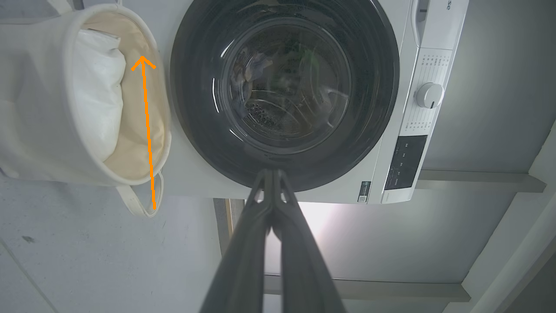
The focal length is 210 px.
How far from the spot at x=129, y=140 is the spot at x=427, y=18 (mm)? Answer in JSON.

{"result_mm": 602}

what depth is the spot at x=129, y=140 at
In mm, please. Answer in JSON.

{"result_mm": 363}

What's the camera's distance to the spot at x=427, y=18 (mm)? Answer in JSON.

{"result_mm": 407}

